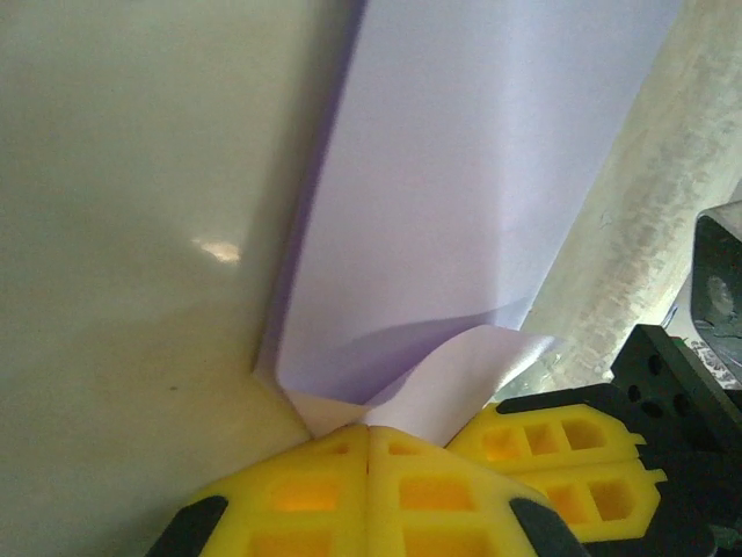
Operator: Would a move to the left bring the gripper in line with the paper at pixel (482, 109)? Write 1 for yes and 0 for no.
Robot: 0
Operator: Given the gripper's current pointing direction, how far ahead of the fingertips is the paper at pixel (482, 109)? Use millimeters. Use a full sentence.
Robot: Along the tool axis, the paper at pixel (482, 109) sits beyond the tool tip by 12 mm.
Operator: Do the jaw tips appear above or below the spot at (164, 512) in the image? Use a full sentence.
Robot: In the image, the jaw tips are above the spot at (164, 512).
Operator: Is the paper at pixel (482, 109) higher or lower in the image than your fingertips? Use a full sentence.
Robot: In the image, the paper at pixel (482, 109) appears higher than the fingertips.
